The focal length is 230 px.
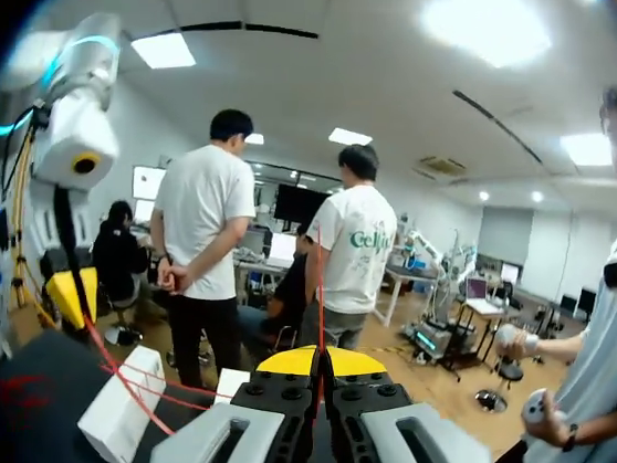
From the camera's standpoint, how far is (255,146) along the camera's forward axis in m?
4.997

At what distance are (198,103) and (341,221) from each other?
335.4 cm

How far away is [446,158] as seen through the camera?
10.040ft

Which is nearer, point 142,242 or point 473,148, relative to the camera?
point 142,242

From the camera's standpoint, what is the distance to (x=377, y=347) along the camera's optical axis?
2205mm

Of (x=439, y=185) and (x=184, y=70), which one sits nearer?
(x=184, y=70)

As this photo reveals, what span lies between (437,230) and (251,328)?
4650 millimetres

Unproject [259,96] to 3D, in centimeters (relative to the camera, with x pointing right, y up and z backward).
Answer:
(-66.2, 177.0, -264.5)

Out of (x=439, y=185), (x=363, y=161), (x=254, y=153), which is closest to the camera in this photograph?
(x=363, y=161)

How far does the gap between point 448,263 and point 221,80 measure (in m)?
3.585

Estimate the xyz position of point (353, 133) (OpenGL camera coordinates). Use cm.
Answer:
(65.7, 150.0, -326.9)

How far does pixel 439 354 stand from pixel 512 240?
3.490 meters

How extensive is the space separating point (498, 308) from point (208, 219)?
8.111 feet

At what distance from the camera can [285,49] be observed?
5.235ft

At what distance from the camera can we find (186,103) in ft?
9.653

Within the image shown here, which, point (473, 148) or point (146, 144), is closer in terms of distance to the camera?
point (473, 148)

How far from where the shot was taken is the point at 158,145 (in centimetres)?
336.2

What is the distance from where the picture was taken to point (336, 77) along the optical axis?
1.947 m

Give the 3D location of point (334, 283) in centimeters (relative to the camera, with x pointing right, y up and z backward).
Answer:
(12.3, -24.7, -108.6)

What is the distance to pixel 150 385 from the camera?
317 millimetres

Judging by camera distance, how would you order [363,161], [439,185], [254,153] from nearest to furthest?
1. [363,161]
2. [439,185]
3. [254,153]

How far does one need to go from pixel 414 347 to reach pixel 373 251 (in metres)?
1.915

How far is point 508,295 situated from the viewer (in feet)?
8.576
